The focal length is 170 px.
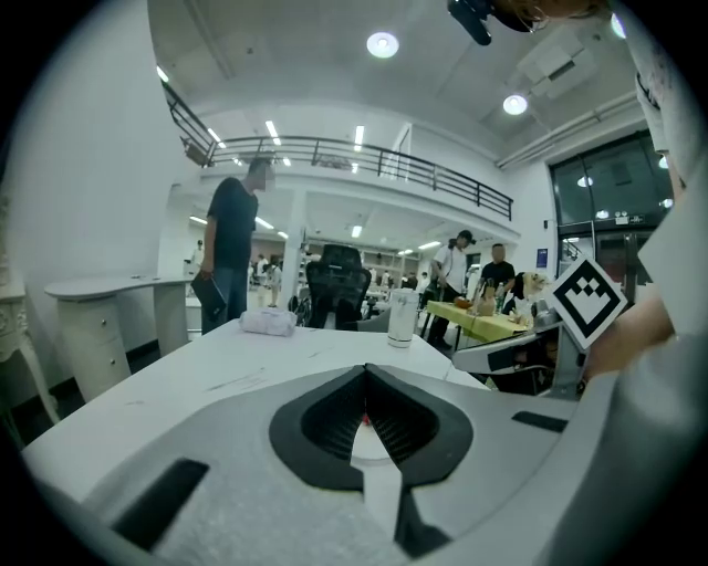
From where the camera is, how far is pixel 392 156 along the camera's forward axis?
324.6cm

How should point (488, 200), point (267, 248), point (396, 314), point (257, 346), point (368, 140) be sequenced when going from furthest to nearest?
point (267, 248) → point (368, 140) → point (488, 200) → point (396, 314) → point (257, 346)

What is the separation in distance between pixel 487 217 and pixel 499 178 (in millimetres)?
1996

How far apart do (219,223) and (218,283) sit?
0.409 m

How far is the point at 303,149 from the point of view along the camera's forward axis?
9.705 ft

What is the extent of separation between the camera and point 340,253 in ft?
4.022

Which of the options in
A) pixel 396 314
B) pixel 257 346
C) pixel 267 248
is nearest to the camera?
pixel 257 346

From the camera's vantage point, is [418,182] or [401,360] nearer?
[401,360]

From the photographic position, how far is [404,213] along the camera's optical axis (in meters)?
3.443

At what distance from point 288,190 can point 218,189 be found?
2.228m

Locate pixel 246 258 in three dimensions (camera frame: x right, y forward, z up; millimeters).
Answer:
(-874, 1149, 196)

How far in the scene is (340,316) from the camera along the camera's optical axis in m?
1.306

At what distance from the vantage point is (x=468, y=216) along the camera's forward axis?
10.695 ft

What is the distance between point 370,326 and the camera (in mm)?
1199

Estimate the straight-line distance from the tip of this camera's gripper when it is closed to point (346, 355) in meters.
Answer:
0.349

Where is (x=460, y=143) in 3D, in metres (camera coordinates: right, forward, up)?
(2.780, 3.369, 3.853)

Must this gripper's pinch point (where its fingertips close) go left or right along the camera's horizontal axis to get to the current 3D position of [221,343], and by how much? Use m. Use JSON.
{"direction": "left", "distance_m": 0.368}

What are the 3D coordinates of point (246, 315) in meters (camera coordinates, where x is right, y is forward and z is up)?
(-0.342, 0.448, -0.098)

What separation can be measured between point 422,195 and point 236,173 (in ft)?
12.199

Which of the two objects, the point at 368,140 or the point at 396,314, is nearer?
the point at 396,314

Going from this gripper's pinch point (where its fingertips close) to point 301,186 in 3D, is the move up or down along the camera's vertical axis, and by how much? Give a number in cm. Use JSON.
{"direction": "up", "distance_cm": 183.9}

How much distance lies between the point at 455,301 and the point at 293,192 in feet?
10.658

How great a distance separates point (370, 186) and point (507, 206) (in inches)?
162.23

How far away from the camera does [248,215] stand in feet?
3.562

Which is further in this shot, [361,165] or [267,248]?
[267,248]

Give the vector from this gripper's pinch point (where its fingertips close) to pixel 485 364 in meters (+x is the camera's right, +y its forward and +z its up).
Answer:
(0.129, 0.038, -0.035)

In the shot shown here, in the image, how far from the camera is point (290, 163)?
2.950m
